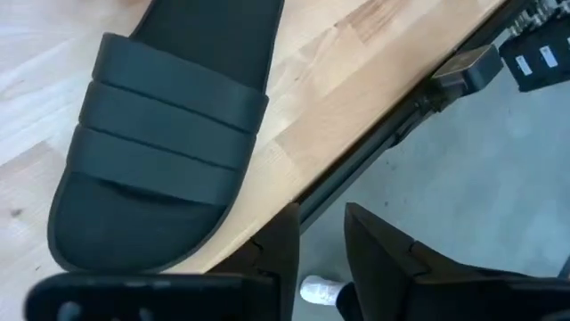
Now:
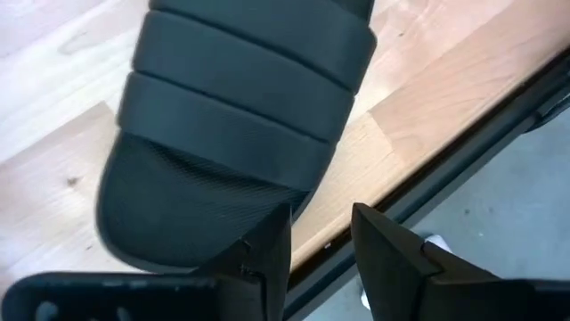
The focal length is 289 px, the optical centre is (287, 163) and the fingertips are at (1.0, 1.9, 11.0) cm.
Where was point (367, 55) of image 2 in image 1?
[258, 111]
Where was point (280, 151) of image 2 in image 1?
[200, 179]
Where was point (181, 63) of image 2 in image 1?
[121, 122]
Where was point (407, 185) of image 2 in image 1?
[306, 192]
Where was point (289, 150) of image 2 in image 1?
[208, 178]
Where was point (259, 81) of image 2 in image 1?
[182, 132]
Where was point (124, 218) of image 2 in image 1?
[76, 237]
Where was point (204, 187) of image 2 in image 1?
[143, 210]
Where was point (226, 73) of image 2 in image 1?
[157, 127]
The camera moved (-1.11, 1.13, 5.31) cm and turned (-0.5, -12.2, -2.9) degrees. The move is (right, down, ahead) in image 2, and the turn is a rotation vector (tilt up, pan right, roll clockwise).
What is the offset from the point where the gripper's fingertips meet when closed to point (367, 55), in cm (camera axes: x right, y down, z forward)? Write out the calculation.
Match in image 1: (258, 111)
Lens distortion: small
Corrected for the turn = (258, 111) rotated by (0.5, 12.2, 2.9) degrees = (323, 108)
Parallax in y = 108 - 55 = 53 px
Pixels from centre = 108 - 163 = -55 px
Depth = (focal length * move down - pixels from centre * move ahead) / parallax = (289 * 1.13 - (-55) * 5.31) / 53 = (326.57 - (-292.05)) / 53 = 618.62 / 53 = 11.7 cm
Right of the camera = (x - centre x) * depth / focal length = (367 - 287) * 11.7 / 289 = 3.2 cm
Down from the camera = (y - centre y) * depth / focal length = (55 - 163) * 11.7 / 289 = -4.4 cm
Offset = (right, down, depth) - fingertips = (3.2, -4.4, 11.7) - (1.0, 1.9, 11.0) = (2.2, -6.3, 0.7) cm
Would closing now pinch that exact spot? no
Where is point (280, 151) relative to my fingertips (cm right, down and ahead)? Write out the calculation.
Match in image 1: (200, 179)
Lens distortion: small
Corrected for the turn = (200, 179) rotated by (0.5, 12.2, 2.9) degrees = (263, 173)
Parallax in y = 173 - 151 = 22 px
Pixels from centre = 173 - 163 = 10 px
Depth = (focal length * move down - pixels from centre * move ahead) / parallax = (289 * 1.13 - 10 * 5.31) / 22 = (326.57 - 53.1) / 22 = 273.47 / 22 = 12.4 cm
Right of the camera = (x - centre x) * depth / focal length = (280 - 287) * 12.4 / 289 = -0.3 cm
Down from the camera = (y - centre y) * depth / focal length = (151 - 163) * 12.4 / 289 = -0.5 cm
Offset = (right, down, depth) - fingertips = (-0.3, -0.5, 12.4) - (1.0, 1.9, 11.0) = (-1.3, -2.4, 1.4) cm
Would closing now pinch that exact spot? no
